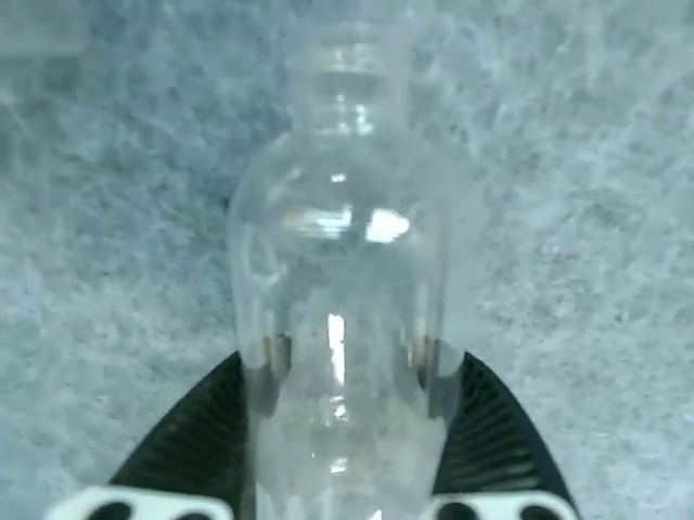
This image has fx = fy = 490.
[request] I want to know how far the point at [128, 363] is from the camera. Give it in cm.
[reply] About 13.1 cm from the camera.
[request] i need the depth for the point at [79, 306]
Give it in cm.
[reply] About 12.3 cm from the camera.
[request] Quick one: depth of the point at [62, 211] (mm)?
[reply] Looks like 111 mm.
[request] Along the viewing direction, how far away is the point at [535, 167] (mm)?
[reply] Close to 101 mm.
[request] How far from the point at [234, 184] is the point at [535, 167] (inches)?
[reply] About 2.5 in.
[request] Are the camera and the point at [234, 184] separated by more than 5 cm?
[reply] yep
